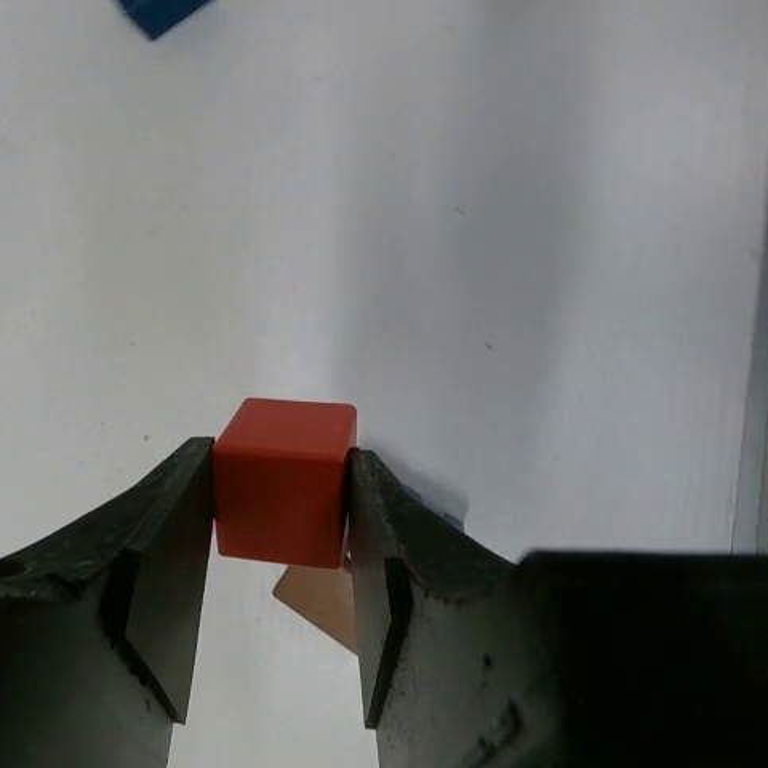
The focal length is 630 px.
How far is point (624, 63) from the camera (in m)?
0.270
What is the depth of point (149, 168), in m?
0.319
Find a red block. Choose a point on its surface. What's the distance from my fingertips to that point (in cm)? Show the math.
Where the fingertips would meet: pixel (279, 460), depth: about 14.9 cm
Red block: pixel (282, 448), depth: about 13.6 cm
Ahead = object depth - fingertip depth = 13.6 - 14.9 = -1.3 cm
Right of the fingertips: about 0.1 cm
Down from the fingertips: about -0.4 cm
Straight-line distance = sqrt(ahead^2 + right^2 + down^2) = sqrt((-1.3)^2 + 0.1^2 + (-0.4)^2) = 1.4 cm
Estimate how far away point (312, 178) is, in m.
0.302
